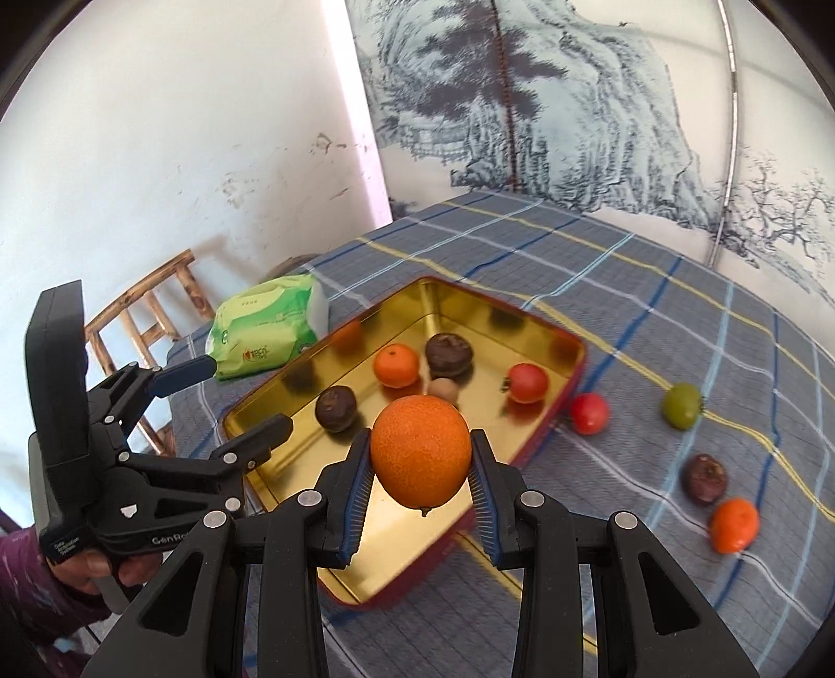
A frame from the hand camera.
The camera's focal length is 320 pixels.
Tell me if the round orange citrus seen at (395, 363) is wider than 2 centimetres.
yes

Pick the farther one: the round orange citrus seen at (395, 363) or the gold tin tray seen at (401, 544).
That's the round orange citrus.

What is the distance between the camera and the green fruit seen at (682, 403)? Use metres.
I'd say 0.188 metres.

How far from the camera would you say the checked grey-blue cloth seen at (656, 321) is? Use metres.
Close to 0.293 metres.

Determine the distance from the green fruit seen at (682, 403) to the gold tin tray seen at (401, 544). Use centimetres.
23.5 centimetres

